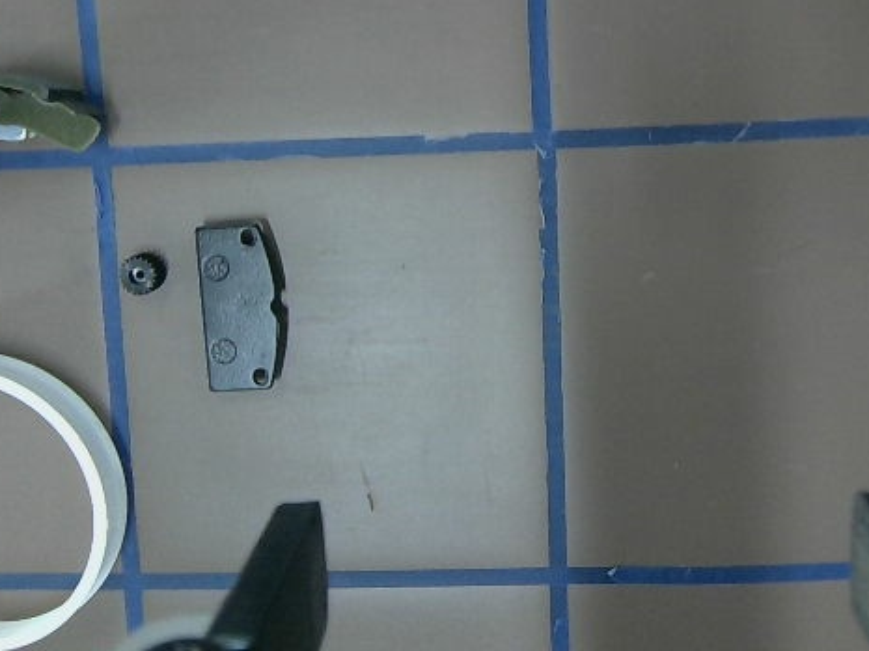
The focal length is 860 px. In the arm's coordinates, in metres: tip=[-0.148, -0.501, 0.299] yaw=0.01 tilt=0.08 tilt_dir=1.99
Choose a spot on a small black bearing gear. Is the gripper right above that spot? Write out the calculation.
Small black bearing gear: at (142, 273)
Going straight down, the gripper lands at: (560, 289)
Error right in the image ≈ -0.224 m
Error up in the image ≈ 0.013 m
Image right, in the arm's axes = (cos(yaw), sin(yaw)) = (cos(0.01), sin(0.01)) = (1.000, 0.010)
Image up, in the arm's axes = (-sin(yaw), cos(yaw)) = (-0.010, 1.000)
Move = error right × image right + error up × image up = -0.224 × (1.000, 0.010) + 0.013 × (-0.010, 1.000) = (-0.224, 0.011) m
Target = tip + move = (-0.148, -0.501) + (-0.224, 0.011) = (-0.372, -0.490) m
Length of the move = √((-0.224)² + 0.011²) = 0.224 m
Lined up (within 0.02 m)? 0.224 ≥ 0.02, so no
